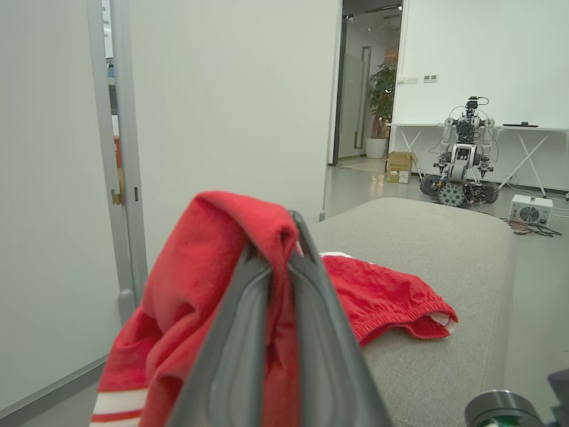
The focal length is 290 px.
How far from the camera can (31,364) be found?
0.589 meters

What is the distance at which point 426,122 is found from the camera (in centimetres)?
311.2

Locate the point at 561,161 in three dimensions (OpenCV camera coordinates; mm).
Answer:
(2425, -458, 2541)

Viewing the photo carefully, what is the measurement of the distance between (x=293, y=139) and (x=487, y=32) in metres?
2.664

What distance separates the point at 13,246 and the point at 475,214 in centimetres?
131.7

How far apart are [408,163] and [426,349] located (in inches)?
121.95

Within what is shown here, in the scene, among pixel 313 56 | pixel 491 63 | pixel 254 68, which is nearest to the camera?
pixel 254 68

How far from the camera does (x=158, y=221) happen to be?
77.1 cm

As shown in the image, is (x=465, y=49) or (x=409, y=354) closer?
(x=409, y=354)

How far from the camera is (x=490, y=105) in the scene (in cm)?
273.7

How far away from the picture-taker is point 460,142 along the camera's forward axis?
2.410 m

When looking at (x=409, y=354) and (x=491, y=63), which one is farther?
(x=491, y=63)

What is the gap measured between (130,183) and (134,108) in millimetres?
180

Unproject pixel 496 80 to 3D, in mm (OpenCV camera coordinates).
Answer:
(1949, -1220, 2653)

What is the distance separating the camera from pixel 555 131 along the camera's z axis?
2.502 metres

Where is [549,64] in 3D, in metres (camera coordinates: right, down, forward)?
(2.235, -1.252, 2.393)

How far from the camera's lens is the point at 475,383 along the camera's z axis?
38.6cm

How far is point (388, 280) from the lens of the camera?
477 millimetres

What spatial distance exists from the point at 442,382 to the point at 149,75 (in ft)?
2.674

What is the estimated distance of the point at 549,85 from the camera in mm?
2429

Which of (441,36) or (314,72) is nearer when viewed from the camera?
(314,72)

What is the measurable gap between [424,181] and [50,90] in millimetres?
2832

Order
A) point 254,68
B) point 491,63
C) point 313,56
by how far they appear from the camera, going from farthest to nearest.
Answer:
point 491,63 → point 313,56 → point 254,68
